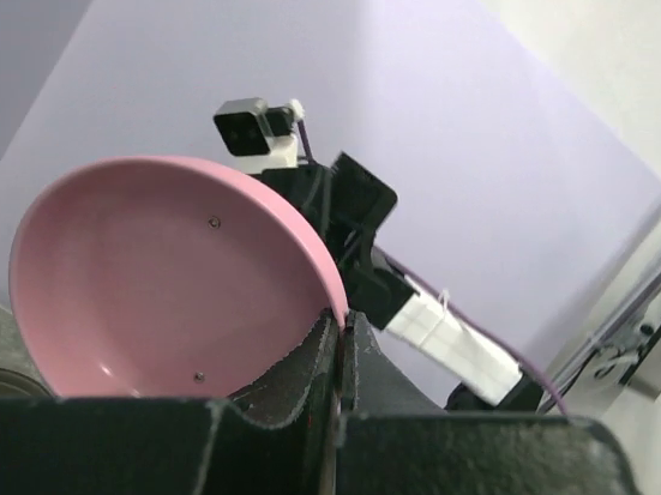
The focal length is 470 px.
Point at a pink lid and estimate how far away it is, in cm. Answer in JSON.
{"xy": [167, 276], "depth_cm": 15.8}
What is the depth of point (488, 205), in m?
0.842
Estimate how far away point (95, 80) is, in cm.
74.3
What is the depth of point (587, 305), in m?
0.904
